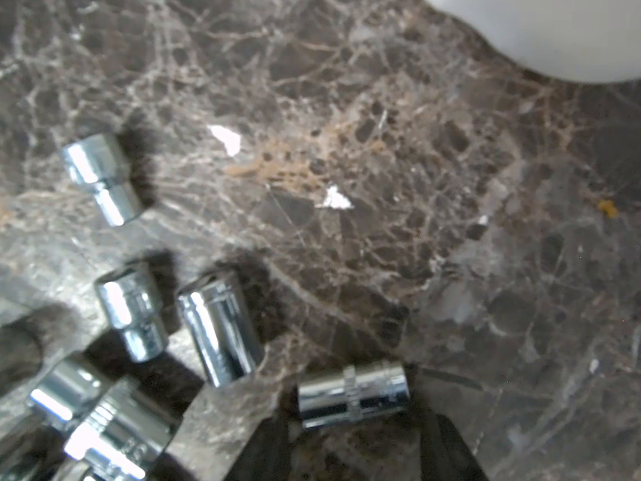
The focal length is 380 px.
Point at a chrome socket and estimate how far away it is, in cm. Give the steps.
Location: (357, 393)
Endpoints: (298, 405), (407, 382)
Span in pixels = √((407 - 298)² + (405 - 382)²) = 111 px
True span ≈ 2.7 cm
Distance from the camera = focal length · true span / span in pixels = 380 · 2.7 / 111 = 9.2 cm
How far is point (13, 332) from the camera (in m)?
0.089
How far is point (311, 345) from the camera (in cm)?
9.5
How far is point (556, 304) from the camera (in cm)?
10.0
